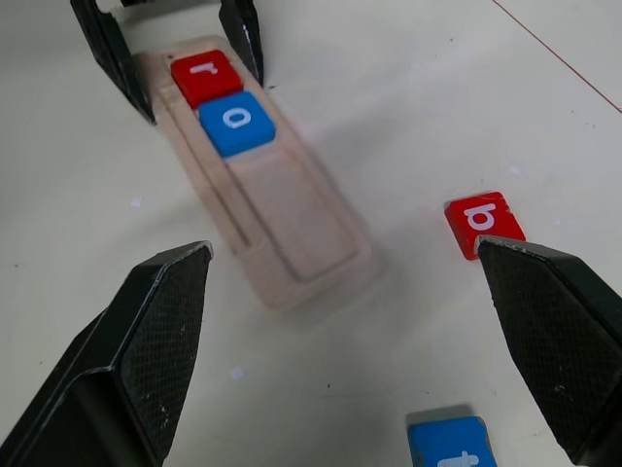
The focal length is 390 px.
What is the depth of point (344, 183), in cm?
20.9
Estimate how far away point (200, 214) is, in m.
0.188
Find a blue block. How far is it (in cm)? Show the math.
Pixel: (236, 124)
Edge pixels: (207, 134), (264, 112)
Size in pixels = sqrt((264 - 207)^2 + (134 - 112)^2) = 61 px
Actual size: about 3.4 cm
Distance from the camera = focal length * actual size / size in pixels = 390 * 3.4 / 61 = 21.7 cm
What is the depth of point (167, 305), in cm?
7.3
